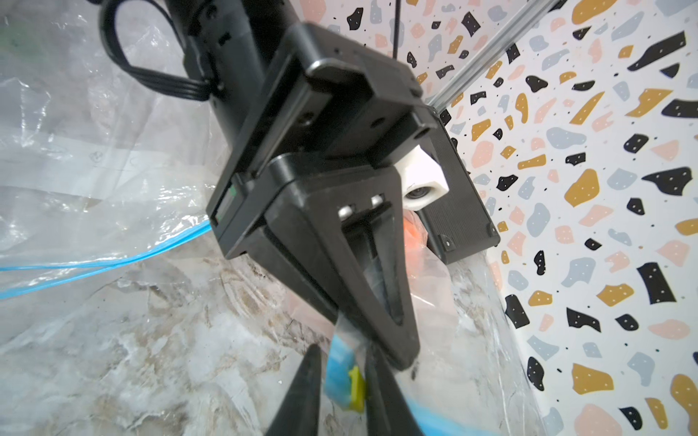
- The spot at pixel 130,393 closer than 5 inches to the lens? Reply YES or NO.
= NO.
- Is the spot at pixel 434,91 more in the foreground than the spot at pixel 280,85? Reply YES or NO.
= NO.
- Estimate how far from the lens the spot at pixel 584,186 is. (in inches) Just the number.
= 17.0
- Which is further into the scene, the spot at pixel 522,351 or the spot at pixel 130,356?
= spot at pixel 522,351
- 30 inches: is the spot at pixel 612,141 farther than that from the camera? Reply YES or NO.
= NO.
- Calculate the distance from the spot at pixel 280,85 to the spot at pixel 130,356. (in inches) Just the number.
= 8.7
